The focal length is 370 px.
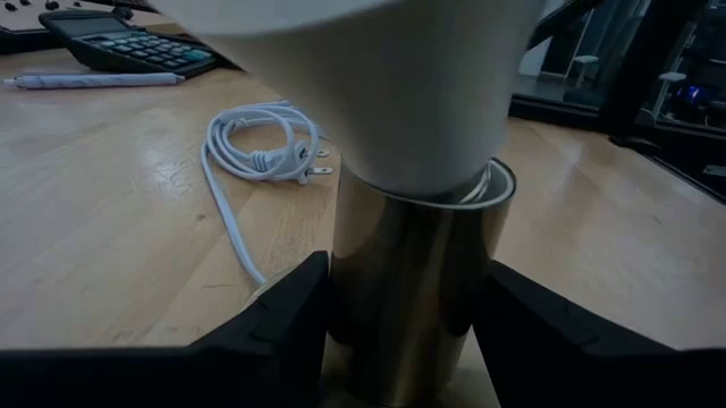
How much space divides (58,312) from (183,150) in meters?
0.150

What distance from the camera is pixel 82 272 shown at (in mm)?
145

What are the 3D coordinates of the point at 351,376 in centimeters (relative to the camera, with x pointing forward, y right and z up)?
(9.3, -0.4, -4.4)

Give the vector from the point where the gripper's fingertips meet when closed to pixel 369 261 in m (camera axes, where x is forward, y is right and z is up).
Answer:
(-0.032, -0.009, 0.008)

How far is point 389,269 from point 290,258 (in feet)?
0.341

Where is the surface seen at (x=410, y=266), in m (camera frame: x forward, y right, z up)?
(0.075, 0.009, -0.012)

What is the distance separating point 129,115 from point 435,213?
0.316 m

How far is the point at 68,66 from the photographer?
386 mm

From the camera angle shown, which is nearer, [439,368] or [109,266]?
[439,368]

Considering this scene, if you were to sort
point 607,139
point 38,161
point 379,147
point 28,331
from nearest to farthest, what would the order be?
point 379,147 → point 28,331 → point 38,161 → point 607,139

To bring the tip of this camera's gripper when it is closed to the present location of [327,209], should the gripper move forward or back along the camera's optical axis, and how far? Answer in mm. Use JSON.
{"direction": "forward", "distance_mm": 106}

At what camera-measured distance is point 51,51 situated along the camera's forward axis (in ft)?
1.413

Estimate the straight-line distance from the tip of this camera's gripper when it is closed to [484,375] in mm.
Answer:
55

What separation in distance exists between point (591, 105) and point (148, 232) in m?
0.559

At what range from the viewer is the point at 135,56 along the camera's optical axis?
0.387 meters

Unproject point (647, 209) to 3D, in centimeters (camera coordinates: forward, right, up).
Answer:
(28.7, 22.2, -0.2)

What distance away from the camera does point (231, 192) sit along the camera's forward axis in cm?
21.6

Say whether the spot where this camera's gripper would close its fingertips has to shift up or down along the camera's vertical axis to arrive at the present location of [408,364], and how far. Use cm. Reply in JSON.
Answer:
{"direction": "down", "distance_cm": 1.8}

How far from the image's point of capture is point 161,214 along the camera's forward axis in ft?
0.609

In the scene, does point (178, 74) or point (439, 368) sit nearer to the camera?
point (439, 368)

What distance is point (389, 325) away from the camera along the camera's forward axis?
8.2 cm

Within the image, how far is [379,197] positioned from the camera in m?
0.071

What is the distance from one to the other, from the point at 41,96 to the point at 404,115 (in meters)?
0.378

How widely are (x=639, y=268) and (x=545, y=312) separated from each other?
18.7 cm

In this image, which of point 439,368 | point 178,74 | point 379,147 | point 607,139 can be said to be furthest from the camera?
point 607,139

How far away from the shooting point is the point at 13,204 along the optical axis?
17.5 cm

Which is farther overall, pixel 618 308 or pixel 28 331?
pixel 618 308
